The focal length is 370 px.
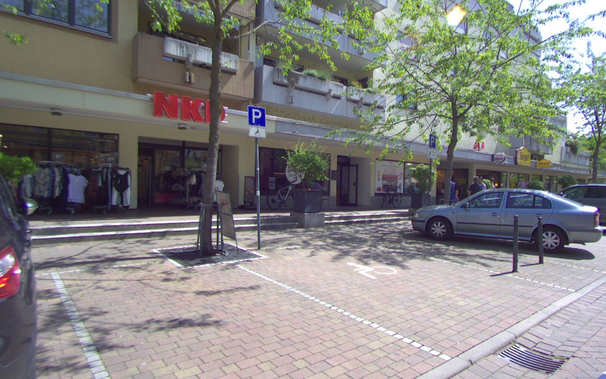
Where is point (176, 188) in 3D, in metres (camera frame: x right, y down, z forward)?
(-4.47, -0.05, 13.37)

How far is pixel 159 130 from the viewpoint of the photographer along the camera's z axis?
1209 centimetres

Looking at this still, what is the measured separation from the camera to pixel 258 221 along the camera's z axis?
10842 millimetres

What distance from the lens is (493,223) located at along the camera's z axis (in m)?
9.03

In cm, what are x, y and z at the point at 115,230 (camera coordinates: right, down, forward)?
(-425, 89, 859)

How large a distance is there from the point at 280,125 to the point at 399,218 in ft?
18.9

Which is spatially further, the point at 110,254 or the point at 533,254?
the point at 533,254

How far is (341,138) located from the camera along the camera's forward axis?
14034 millimetres

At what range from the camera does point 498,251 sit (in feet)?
27.1

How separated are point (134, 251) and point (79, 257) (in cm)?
90

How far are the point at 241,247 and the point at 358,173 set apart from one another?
1187cm

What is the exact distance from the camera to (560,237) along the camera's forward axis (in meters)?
8.29

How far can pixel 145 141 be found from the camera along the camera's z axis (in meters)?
13.2

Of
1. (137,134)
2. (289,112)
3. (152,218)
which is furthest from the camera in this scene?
(289,112)

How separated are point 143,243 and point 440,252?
641 cm

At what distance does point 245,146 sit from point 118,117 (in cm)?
451

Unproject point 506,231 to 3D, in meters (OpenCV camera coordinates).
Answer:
(4.99, 0.98, 8.85)

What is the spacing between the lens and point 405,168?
20632 millimetres

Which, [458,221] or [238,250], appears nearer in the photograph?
[238,250]

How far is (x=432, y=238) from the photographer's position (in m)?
9.76

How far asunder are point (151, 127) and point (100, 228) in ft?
14.7

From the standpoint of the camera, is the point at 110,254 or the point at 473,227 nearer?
the point at 110,254

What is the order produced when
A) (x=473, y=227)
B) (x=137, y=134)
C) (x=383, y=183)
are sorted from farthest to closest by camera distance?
(x=383, y=183) > (x=137, y=134) > (x=473, y=227)
